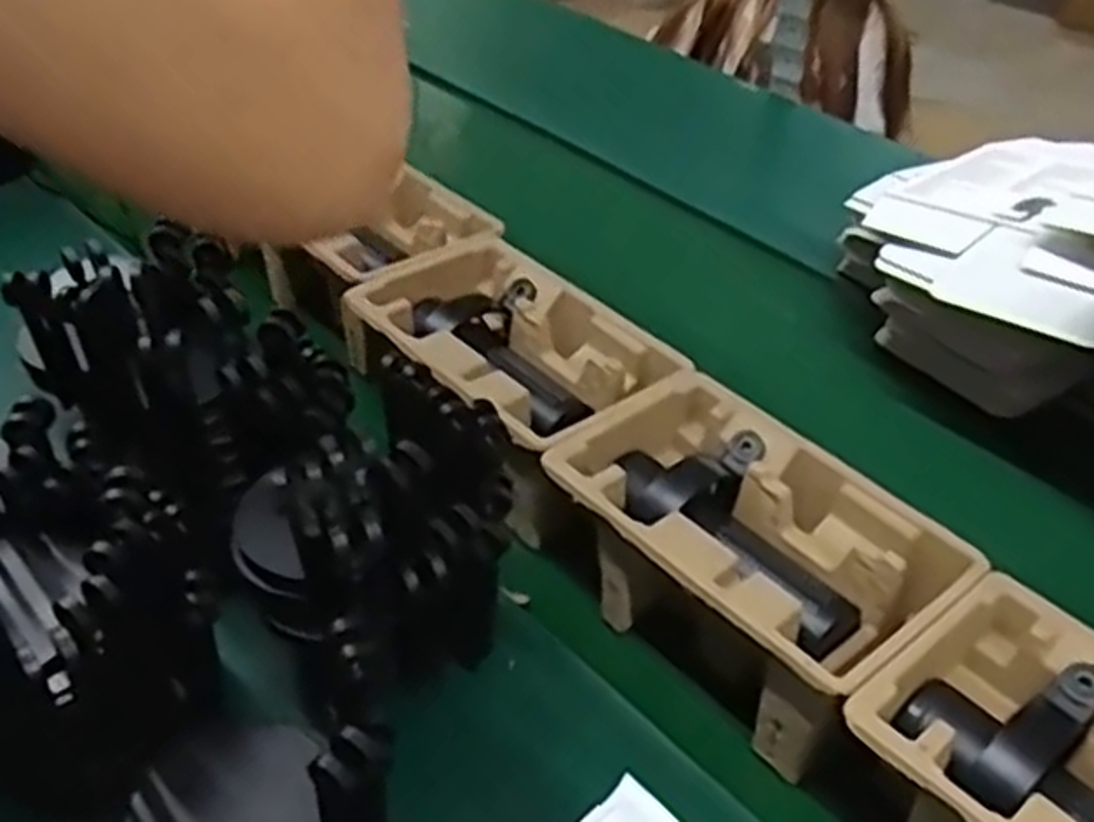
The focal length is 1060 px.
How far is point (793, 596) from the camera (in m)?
0.596
